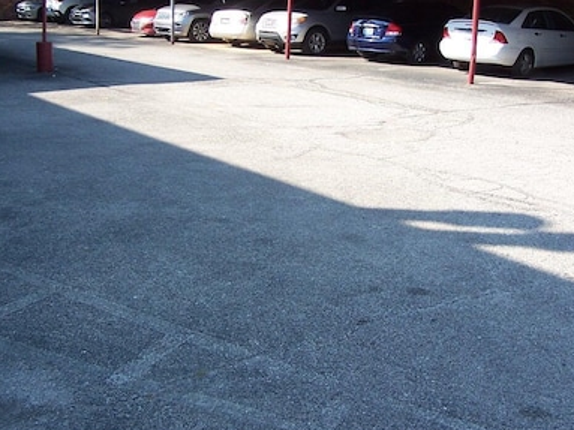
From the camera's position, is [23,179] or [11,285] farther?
[23,179]

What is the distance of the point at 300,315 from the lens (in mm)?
4738

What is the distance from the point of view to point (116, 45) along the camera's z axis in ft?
74.8

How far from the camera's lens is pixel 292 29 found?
2058 cm

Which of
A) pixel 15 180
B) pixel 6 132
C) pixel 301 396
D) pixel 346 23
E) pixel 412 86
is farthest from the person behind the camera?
pixel 346 23

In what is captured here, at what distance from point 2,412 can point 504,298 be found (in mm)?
2975

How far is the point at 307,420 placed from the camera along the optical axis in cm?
364

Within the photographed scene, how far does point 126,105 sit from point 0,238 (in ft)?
21.0

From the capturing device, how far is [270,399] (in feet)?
12.5

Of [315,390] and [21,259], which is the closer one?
[315,390]

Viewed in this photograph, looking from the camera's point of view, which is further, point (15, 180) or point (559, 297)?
point (15, 180)

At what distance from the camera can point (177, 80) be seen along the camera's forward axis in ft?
50.1

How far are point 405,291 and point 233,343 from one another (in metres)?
1.31

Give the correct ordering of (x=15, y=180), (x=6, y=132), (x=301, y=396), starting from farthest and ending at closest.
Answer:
(x=6, y=132), (x=15, y=180), (x=301, y=396)

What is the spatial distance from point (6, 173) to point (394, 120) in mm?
5602

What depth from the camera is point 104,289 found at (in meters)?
5.08

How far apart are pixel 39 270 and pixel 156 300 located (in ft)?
3.22

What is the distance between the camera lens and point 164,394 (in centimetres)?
385

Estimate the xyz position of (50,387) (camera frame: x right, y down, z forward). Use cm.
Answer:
(-113, 82, 392)

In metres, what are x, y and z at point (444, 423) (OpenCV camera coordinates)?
(0.71, 0.93, 3.61)

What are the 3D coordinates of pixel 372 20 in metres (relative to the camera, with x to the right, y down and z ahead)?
(2.10, -4.80, 19.32)

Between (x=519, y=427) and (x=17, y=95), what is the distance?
37.2 ft

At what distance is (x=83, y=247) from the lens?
5.85 m
